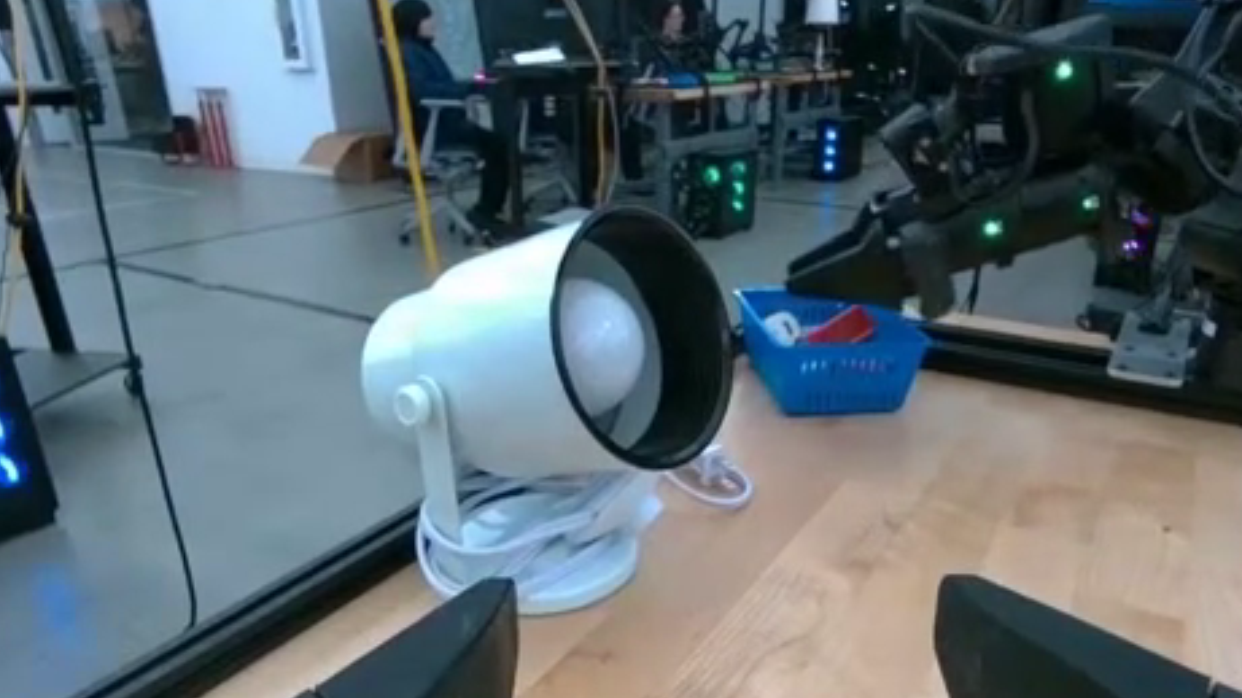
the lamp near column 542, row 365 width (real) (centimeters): 14.3
